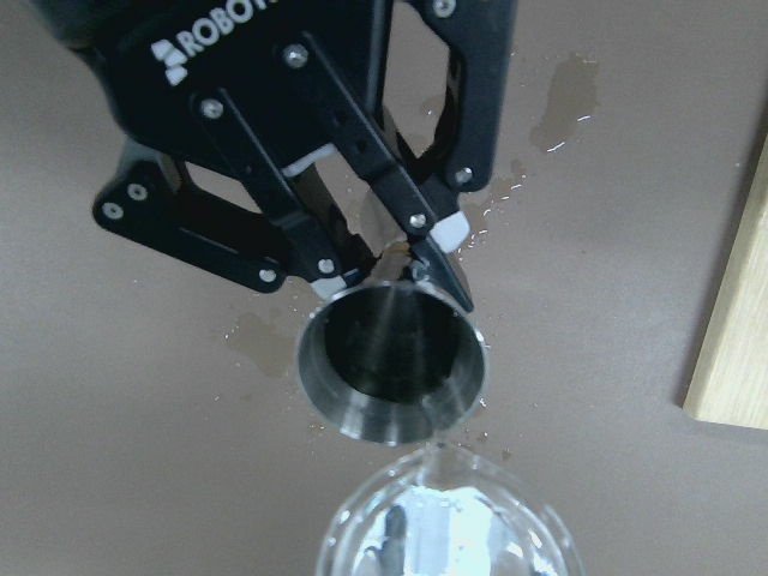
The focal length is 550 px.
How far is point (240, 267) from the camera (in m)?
0.188
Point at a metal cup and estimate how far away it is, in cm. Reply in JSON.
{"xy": [390, 357], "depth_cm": 16.8}
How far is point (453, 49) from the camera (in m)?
0.149
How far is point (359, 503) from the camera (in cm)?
40.8
